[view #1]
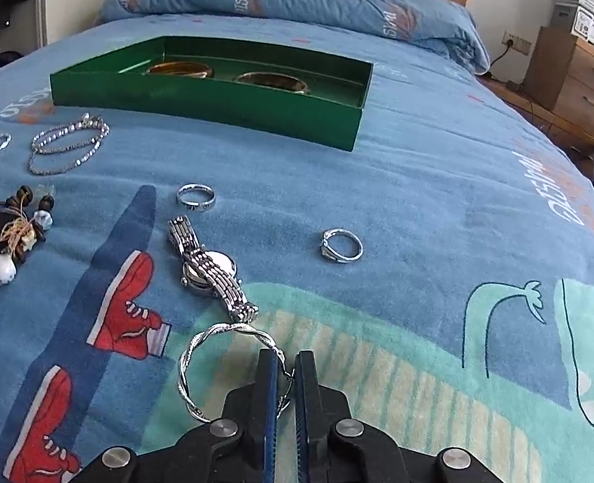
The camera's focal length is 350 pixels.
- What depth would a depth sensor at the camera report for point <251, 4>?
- It's 42.0in away.
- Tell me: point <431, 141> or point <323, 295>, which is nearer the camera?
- Pretty sure it's point <323, 295>.
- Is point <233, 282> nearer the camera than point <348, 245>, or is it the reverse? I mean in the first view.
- It looks like point <233, 282> is nearer.
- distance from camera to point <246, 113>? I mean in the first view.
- I'd estimate 9.8in.
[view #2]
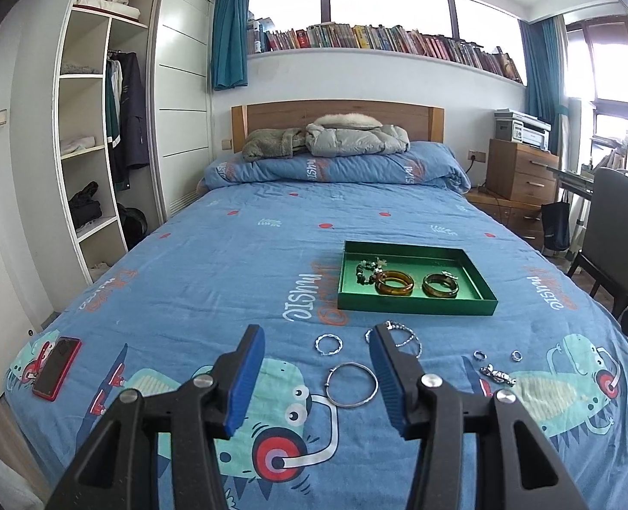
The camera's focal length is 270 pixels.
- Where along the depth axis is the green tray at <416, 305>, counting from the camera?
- The green tray at <416, 305> sits about 16.6in away.
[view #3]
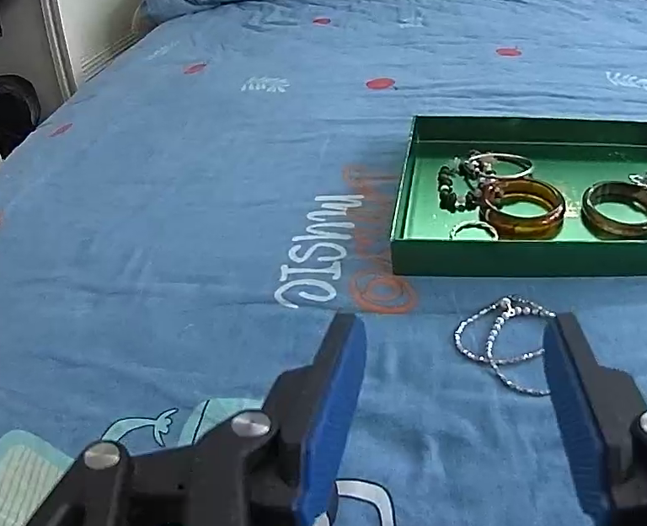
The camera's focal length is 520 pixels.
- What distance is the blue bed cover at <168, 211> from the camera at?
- I'd estimate 21.0in.
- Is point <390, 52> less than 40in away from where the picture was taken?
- Yes.
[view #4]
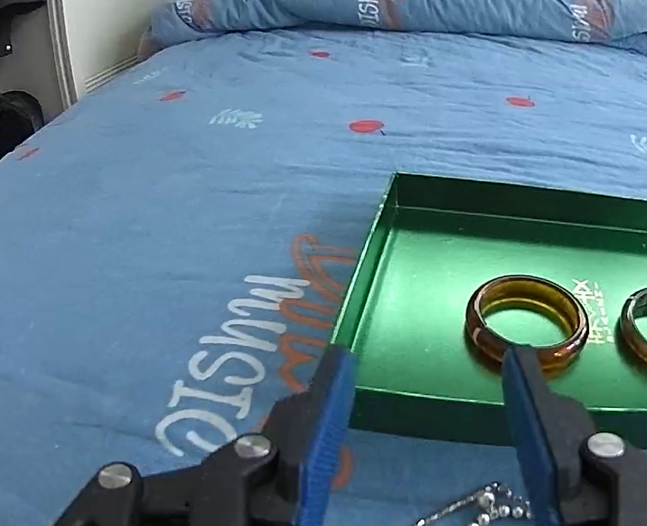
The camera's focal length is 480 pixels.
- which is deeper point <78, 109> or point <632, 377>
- The farther one is point <78, 109>.
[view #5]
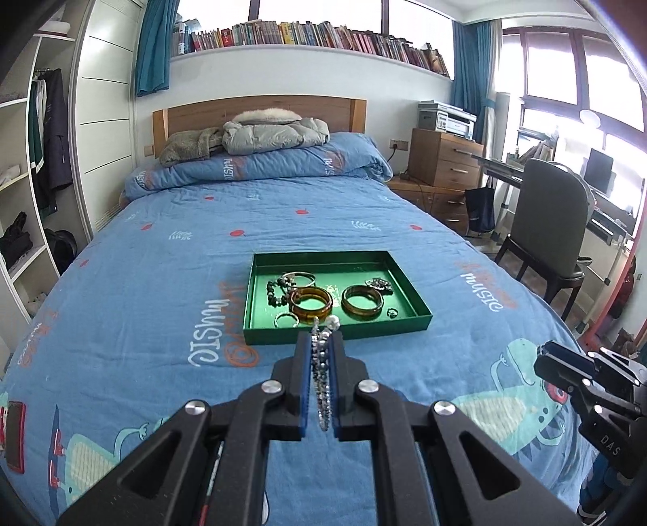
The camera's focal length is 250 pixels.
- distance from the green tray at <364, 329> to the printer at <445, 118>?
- It's about 74.4in.
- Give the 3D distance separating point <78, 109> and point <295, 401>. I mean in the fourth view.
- roughly 36.6in
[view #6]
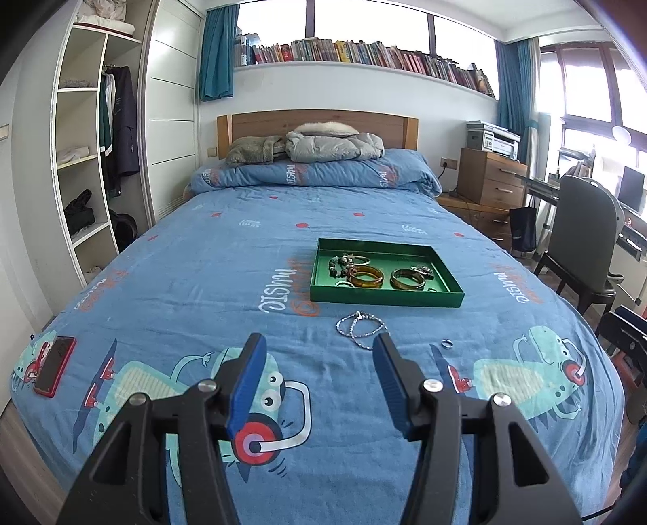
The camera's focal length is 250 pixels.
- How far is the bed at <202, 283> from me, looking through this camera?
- Approximately 19.7in.
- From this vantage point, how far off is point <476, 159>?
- It's roughly 60.8in from the lens.
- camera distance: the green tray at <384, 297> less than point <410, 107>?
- Yes.
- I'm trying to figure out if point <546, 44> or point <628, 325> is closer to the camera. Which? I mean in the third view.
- Looks like point <628, 325>.
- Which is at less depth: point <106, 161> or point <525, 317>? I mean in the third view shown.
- Point <525, 317> is closest.
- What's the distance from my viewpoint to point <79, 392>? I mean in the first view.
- Maybe 3.8in.
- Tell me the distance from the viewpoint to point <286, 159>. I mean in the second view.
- Looks like 55.9in.
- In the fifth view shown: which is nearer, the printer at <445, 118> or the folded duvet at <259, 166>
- The folded duvet is closer.
